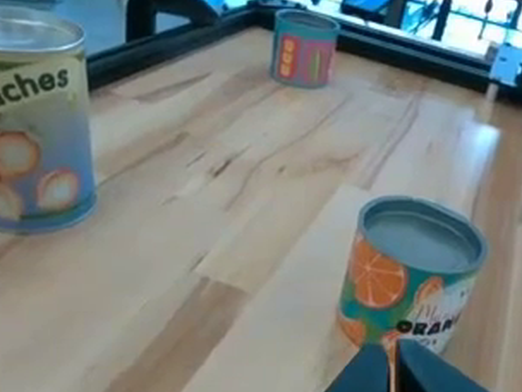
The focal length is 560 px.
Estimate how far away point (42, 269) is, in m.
0.28
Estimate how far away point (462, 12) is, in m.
3.02
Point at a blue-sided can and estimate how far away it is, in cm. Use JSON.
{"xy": [9, 49], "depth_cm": 24.8}
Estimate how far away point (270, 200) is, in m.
0.38
